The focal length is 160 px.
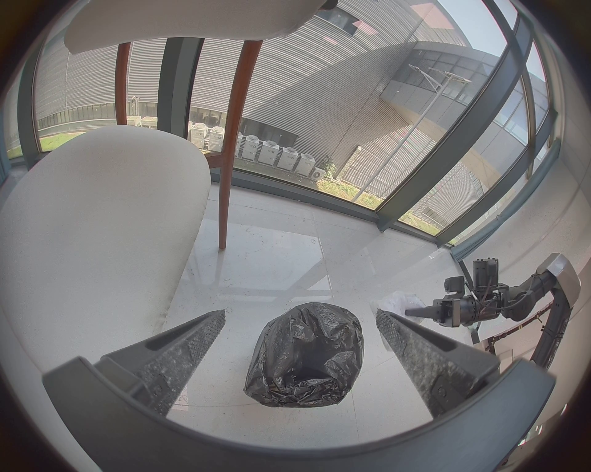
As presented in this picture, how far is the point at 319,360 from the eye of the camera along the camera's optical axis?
0.975 feet

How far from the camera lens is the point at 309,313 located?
1.132ft

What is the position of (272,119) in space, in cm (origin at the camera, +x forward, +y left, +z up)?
(65.0, 10.4, 54.9)

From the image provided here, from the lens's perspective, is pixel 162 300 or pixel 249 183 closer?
pixel 162 300

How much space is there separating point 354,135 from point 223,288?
3.133 ft

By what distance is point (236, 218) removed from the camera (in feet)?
2.411

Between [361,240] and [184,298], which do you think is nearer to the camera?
[184,298]

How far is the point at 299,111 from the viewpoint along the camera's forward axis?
63.0 centimetres

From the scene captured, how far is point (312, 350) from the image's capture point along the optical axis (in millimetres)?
308

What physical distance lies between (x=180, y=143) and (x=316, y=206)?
941 millimetres

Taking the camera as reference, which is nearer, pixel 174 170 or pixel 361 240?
pixel 174 170

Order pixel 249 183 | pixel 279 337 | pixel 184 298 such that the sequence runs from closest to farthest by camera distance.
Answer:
pixel 279 337 → pixel 184 298 → pixel 249 183

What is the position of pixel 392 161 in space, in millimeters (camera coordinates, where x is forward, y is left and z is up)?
(890, -633, 489)

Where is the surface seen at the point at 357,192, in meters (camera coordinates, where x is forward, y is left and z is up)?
(1.085, -0.445, 0.315)

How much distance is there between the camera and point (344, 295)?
73.8 centimetres

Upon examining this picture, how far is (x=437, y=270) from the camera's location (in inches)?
56.58

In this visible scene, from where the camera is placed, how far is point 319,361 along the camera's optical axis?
295 millimetres

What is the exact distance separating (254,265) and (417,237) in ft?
6.251

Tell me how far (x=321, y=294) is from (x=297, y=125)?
80.9cm

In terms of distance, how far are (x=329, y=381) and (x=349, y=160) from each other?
1004 mm

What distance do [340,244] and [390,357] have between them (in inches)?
27.04

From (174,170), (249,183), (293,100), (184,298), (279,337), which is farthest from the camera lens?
(249,183)

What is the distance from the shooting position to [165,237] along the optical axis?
13.0 cm
